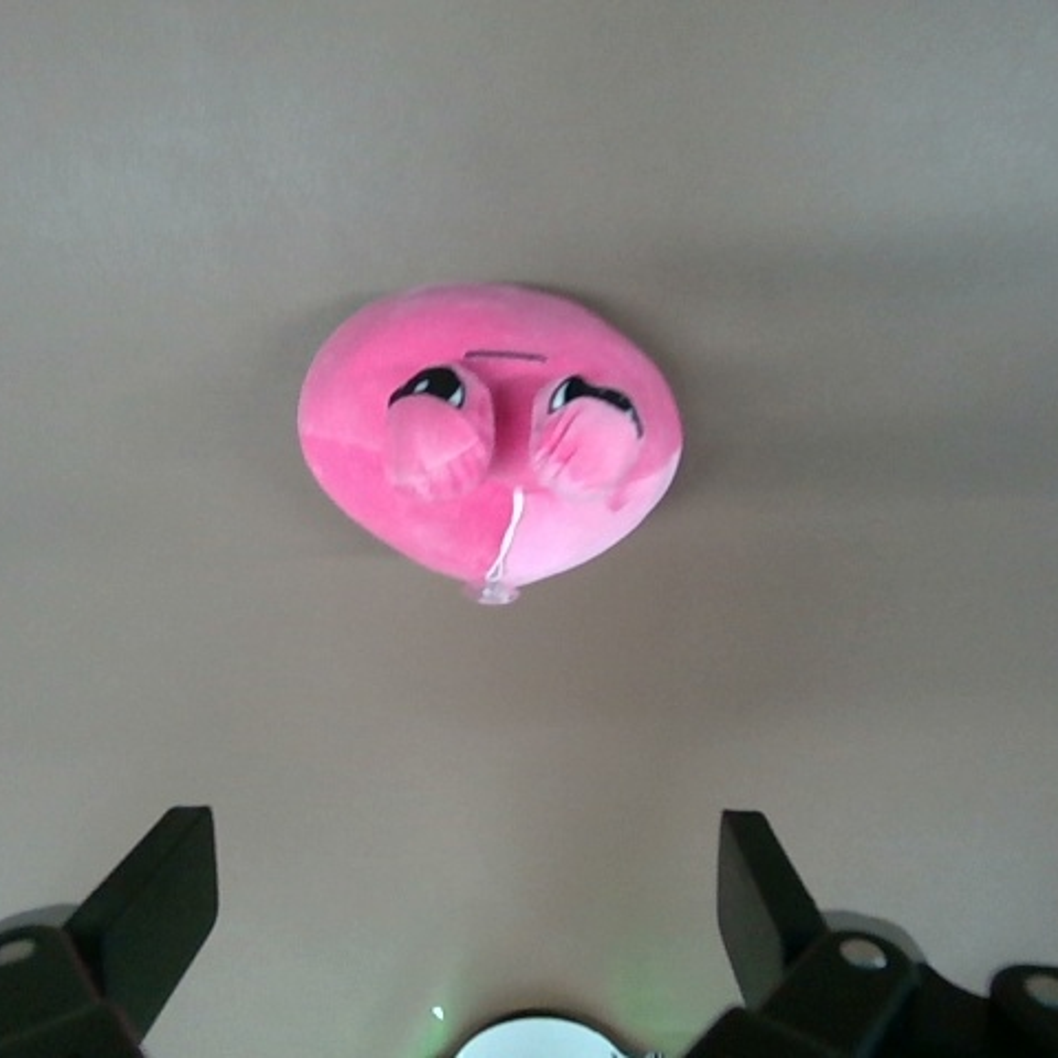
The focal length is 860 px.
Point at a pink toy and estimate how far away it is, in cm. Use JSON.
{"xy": [486, 428], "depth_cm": 33.1}
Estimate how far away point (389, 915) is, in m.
0.637
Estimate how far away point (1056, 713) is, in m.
0.577
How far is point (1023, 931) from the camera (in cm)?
64.3
